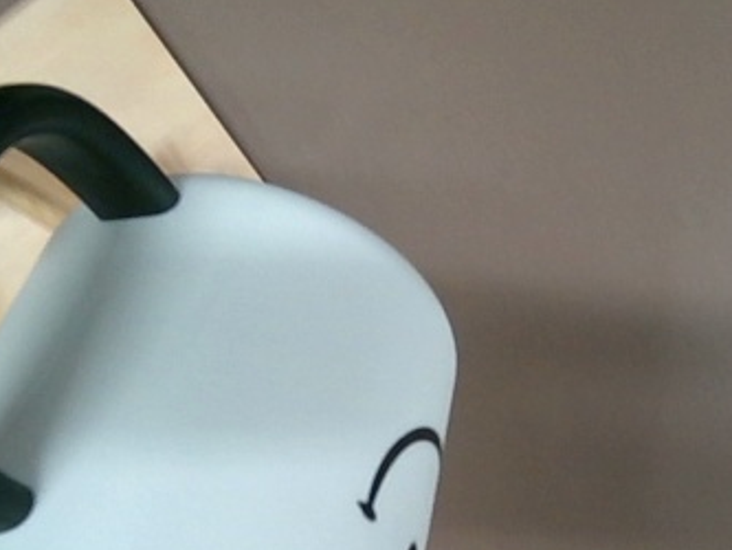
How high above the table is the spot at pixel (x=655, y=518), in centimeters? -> 0.0
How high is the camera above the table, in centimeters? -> 44.2
